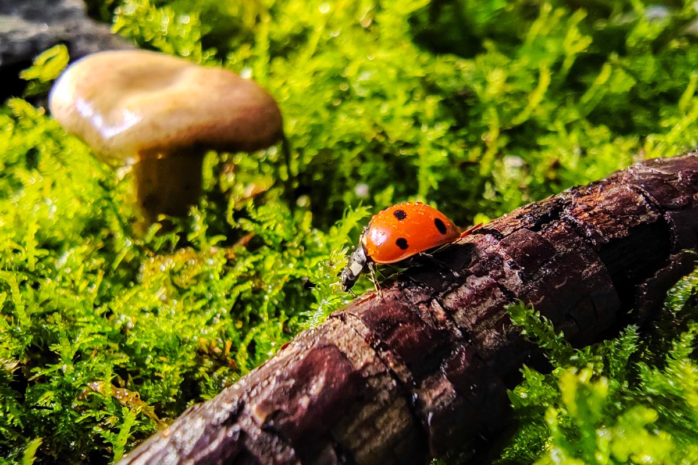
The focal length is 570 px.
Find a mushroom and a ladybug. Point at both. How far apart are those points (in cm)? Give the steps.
Mushroom: at (161, 119), depth: about 3.6 cm
Ladybug: at (398, 238), depth: about 3.0 cm
Difference in the image plane: about 1.6 cm
Depth difference = 3.6 - 3.0 = 0.6 cm
Distance = sqrt(difference in the image plane^2 + depth difference^2) = sqrt(1.6^2 + 0.6^2) = 1.7 cm
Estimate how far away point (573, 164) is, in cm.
4.9
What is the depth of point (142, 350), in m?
0.036
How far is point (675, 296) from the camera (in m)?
0.030
